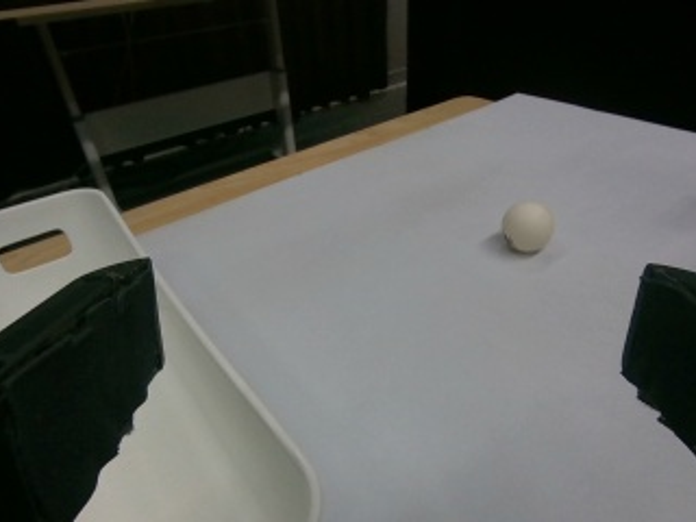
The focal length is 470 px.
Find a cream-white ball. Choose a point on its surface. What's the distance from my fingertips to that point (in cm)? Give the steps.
Where the fingertips would meet: at (391, 288), depth ~ 11.2 cm
Cream-white ball: at (529, 222), depth ~ 36.0 cm
Forward = object depth - fingertip depth = 36.0 - 11.2 = 24.8 cm
Right of the fingertips ~ 13.0 cm
Down from the fingertips ~ -3.5 cm
Distance = sqrt(forward**2 + right**2 + down**2) = sqrt(24.8**2 + 13.0**2 + (-3.5)**2) = 28.2 cm
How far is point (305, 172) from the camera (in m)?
0.525
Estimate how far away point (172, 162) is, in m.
2.175
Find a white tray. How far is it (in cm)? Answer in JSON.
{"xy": [207, 464], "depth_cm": 24.0}
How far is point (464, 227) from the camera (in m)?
0.416
